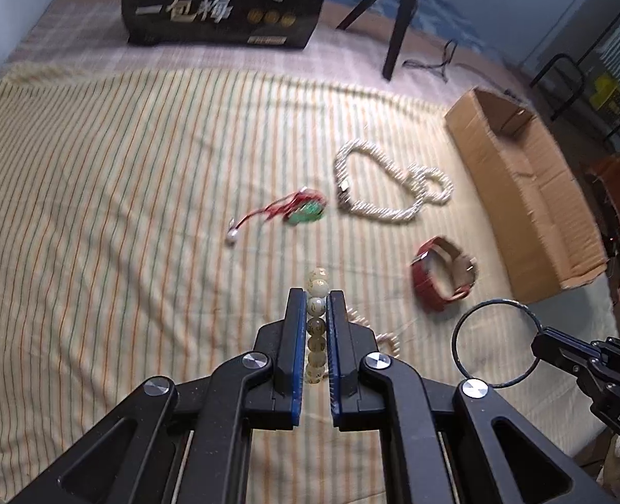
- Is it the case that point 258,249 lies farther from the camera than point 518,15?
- nope
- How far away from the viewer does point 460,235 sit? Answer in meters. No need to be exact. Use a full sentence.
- Judging by eye, point 460,235 is 0.29 meters from the camera.
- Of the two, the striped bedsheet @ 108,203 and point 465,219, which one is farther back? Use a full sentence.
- Checking the striped bedsheet @ 108,203 against point 465,219, the farther from the camera turns out to be point 465,219.
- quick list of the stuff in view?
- A beaded strand in the gripper, white bead strings, a red cord with a green piece, a red-strapped watch, a dark ring, an open cardboard box and a black case with white writing, all on or around a striped cloth.
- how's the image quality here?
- A bit soft and grainy
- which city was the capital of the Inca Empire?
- Cusco was the capital of the Inca Empire.
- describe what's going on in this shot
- A black two-finger gripper is holding a strand of round, pale beads over a striped cloth. Other jewelry and a red-strapped watch are spread out on the cloth, with an open cardboard box to the right. Part of another black mechanical arm or gripper shows at the right edge, by a dark ring.
